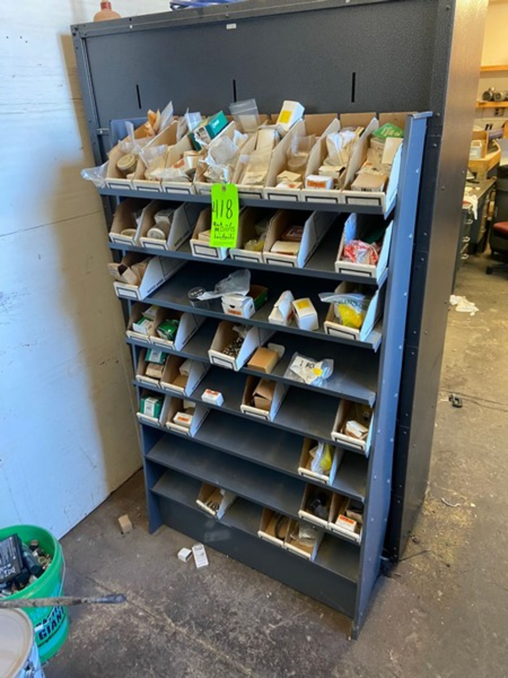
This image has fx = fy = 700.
d(the plastic bag of parts located at (229, 285), the green tag located at (224, 215))	0.20 m
depth reading for the plastic bag of parts located at (229, 285)	1.60 m
the spot at (302, 261)–the spot at (3, 146) distance	0.78 m
viewer distance to the green tag located at (224, 215)	1.45 m
the spot at (3, 146) depth (from camera)	1.65 m
more remote of the spot at (65, 424) and the spot at (314, 99)	the spot at (65, 424)
